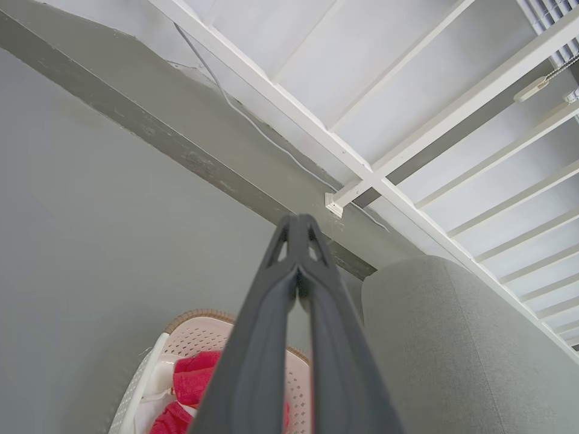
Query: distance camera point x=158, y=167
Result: around 66.9 centimeters
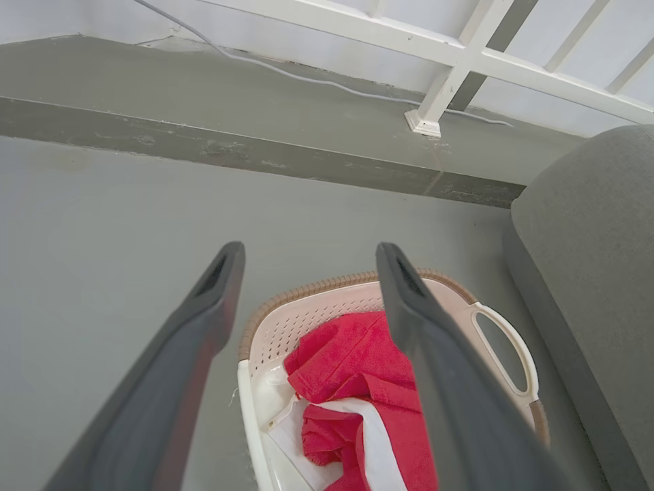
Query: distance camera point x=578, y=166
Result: around 49.8 centimeters
